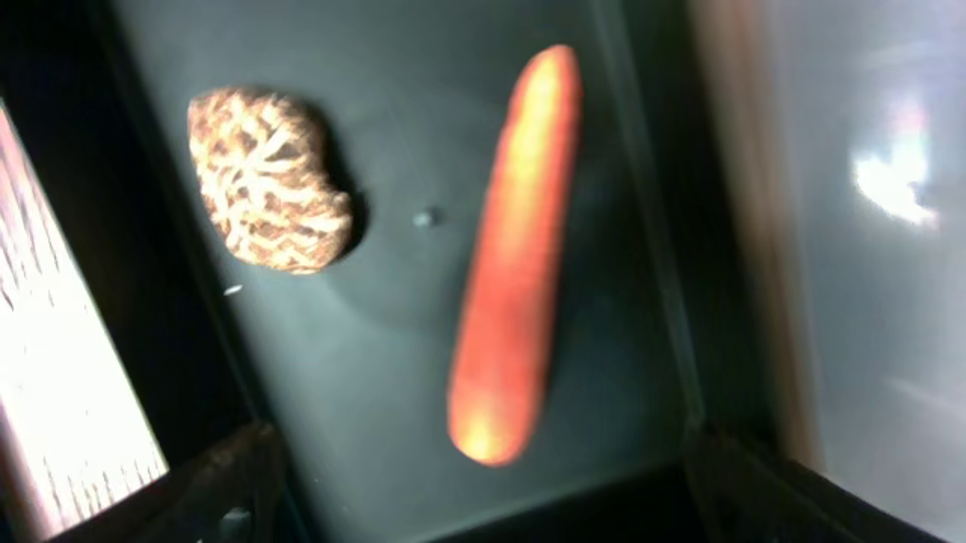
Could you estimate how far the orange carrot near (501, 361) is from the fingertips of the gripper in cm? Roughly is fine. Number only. 8
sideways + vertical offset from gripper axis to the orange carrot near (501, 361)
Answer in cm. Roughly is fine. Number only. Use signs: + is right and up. (1, -4)
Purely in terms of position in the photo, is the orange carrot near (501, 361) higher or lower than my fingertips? higher
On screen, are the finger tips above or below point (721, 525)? above
